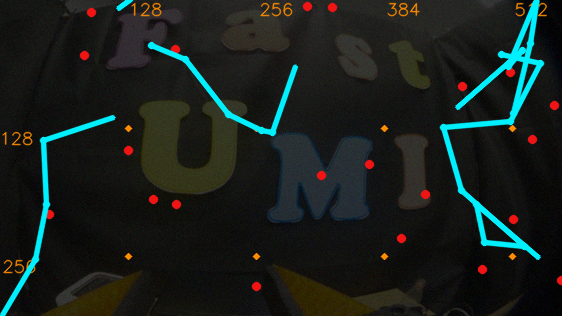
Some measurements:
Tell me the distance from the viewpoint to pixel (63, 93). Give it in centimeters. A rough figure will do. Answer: 62
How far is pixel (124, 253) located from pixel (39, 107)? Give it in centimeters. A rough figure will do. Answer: 73
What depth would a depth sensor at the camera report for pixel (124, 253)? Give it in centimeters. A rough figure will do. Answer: 62
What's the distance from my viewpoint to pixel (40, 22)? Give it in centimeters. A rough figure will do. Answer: 49
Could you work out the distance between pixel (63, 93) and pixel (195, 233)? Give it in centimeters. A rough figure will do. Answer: 79
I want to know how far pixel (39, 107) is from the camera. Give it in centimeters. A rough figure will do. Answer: 57
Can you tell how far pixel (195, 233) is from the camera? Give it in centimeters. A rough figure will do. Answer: 68
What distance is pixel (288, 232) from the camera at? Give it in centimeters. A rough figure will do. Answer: 75
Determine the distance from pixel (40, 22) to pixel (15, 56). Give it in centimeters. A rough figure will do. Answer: 26
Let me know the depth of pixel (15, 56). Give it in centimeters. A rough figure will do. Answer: 41
